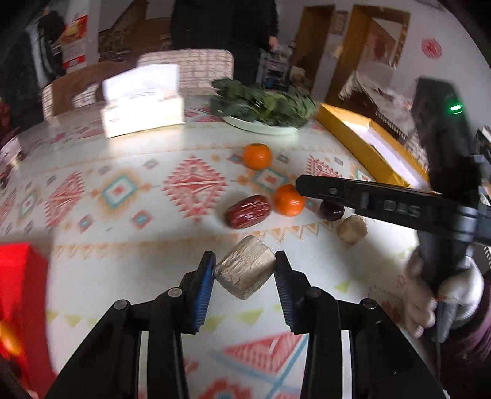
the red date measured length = 4.4 cm.
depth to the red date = 16.5 cm.
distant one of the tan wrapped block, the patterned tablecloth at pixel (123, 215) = The patterned tablecloth.
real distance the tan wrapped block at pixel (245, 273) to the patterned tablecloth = 14.1 cm.
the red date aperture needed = 2.5 cm.
